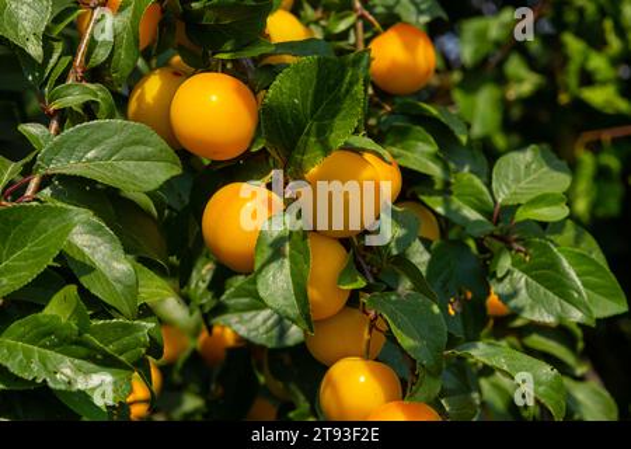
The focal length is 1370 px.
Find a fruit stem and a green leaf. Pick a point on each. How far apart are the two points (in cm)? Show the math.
Fruit stem: at (369, 333), depth ≈ 50.6 cm
Green leaf: at (111, 155), depth ≈ 48.8 cm
Gap in the image plane ≈ 11.3 cm
Depth gap = 50.6 − 48.8 = 1.8 cm
Total distance = √(gap in the image plane² + depth gap²) = √(11.3² + 1.8²) = 11.4 cm
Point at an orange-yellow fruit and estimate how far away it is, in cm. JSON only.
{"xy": [237, 222], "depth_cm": 48.9}
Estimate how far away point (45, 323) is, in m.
0.454
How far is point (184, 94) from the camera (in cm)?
50.6
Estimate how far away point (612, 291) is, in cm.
56.8
